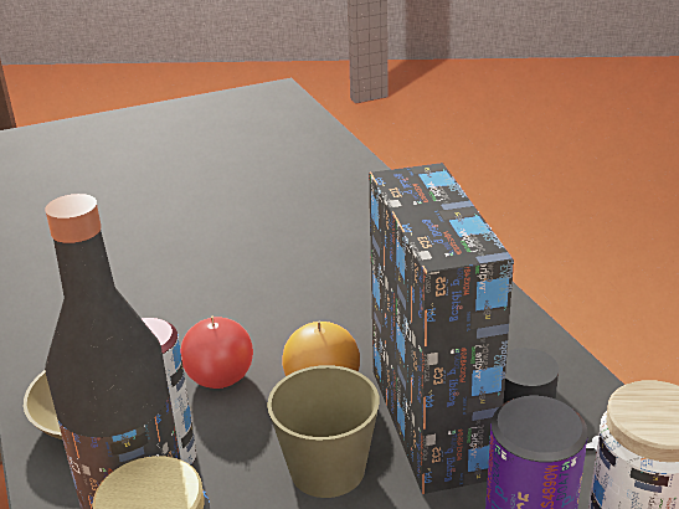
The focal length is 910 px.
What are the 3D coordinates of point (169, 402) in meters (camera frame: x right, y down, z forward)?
(-0.117, 0.102, 0.631)

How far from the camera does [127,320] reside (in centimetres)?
58.5

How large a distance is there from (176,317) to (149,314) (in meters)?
0.031

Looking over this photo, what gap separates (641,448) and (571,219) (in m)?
2.356

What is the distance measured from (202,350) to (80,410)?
24.8 cm

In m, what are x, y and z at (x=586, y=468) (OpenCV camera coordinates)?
(0.206, 0.179, 0.759)

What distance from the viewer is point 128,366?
58.3 cm

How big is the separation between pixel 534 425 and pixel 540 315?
328 millimetres

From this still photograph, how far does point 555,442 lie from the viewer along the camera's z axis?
61.5cm

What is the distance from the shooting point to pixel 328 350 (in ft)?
2.660

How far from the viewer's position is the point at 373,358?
86.6 centimetres

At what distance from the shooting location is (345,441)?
69.9 cm

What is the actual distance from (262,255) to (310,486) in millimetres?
386

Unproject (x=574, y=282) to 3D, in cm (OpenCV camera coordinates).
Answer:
(66.3, 7.9, 257.0)

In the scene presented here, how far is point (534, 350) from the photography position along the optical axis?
0.845 metres

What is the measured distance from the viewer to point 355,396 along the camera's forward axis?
0.764 metres

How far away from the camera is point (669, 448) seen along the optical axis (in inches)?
22.97
